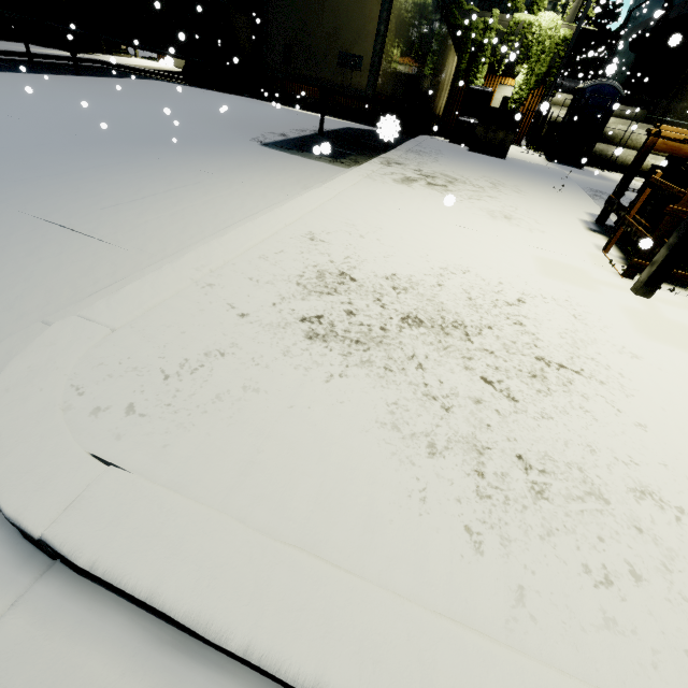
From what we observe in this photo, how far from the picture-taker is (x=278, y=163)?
7.43 meters

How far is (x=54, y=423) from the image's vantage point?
1660 millimetres

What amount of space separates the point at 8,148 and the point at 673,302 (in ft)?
31.8

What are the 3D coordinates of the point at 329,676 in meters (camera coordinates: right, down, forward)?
(-0.05, 1.08, 1.12)

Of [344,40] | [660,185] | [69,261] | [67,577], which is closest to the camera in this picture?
[67,577]

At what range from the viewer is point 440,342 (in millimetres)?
2744

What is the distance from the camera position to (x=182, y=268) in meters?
2.90

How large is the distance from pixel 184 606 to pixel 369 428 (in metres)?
1.13

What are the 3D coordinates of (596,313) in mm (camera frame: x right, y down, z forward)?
(2654, -323, 3621)

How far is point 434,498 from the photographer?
67.3 inches

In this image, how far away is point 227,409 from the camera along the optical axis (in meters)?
1.92

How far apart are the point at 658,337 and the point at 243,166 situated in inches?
279

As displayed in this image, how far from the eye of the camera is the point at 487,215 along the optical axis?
594cm

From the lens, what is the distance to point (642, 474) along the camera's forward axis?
205 cm

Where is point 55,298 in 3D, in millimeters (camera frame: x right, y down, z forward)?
(-2362, -374, 2814)

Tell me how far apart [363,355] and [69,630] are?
1.93 m

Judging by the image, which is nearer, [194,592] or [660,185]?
[194,592]

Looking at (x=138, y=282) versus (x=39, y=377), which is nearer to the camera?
(x=39, y=377)

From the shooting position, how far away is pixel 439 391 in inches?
90.7

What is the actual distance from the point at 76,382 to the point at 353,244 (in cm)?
298

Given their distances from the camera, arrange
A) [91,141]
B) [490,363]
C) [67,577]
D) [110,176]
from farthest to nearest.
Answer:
[91,141], [110,176], [490,363], [67,577]

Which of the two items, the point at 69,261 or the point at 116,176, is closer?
the point at 69,261

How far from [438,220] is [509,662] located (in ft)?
16.6
